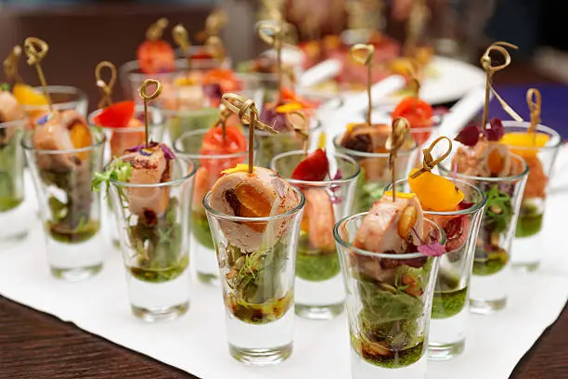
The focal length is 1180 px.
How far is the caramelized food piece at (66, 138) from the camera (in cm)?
69.0
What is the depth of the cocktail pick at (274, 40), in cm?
72.4
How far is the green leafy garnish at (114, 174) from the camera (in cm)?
64.4
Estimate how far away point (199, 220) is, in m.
0.706
